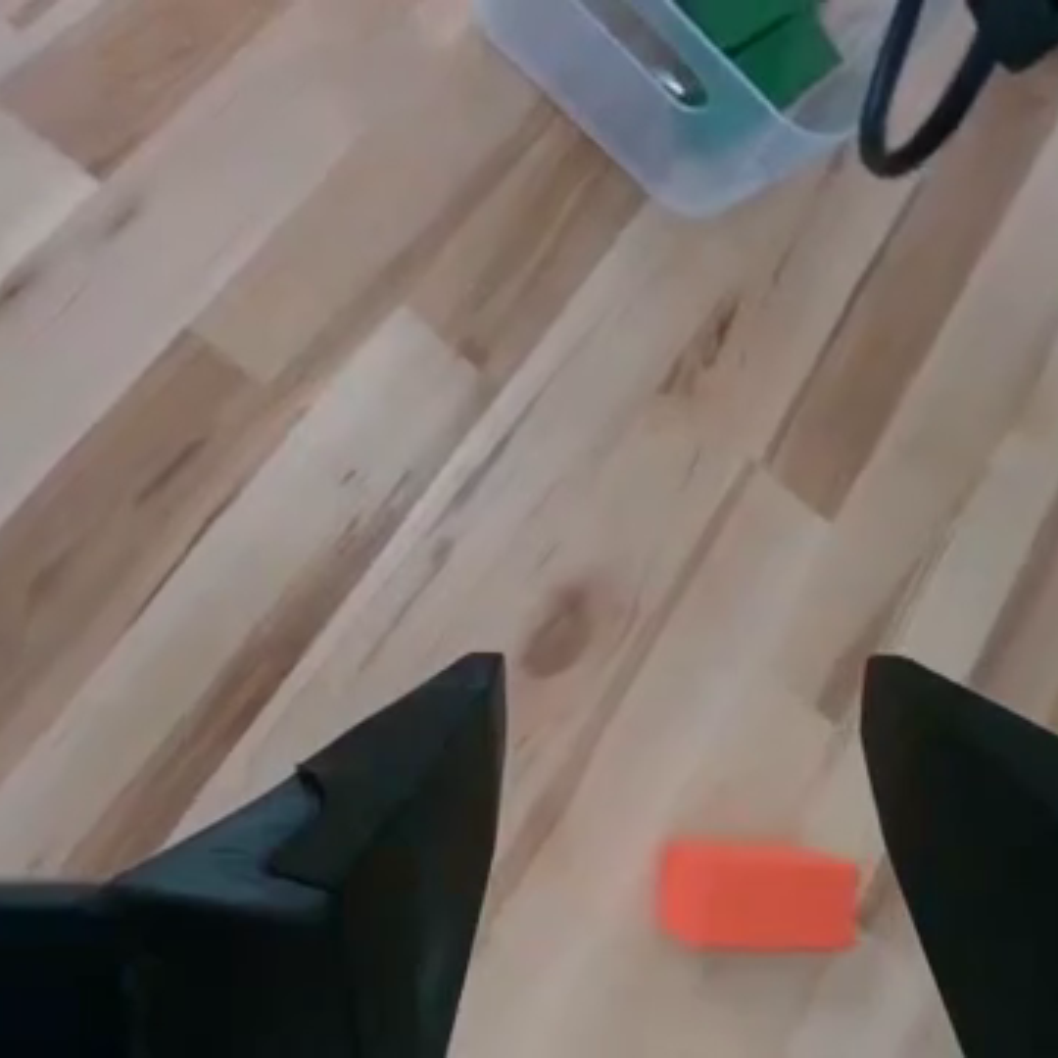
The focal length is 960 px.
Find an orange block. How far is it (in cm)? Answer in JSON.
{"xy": [756, 897], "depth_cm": 31.1}
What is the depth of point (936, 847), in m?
0.088
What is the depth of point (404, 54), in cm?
32.2
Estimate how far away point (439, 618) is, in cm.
30.4
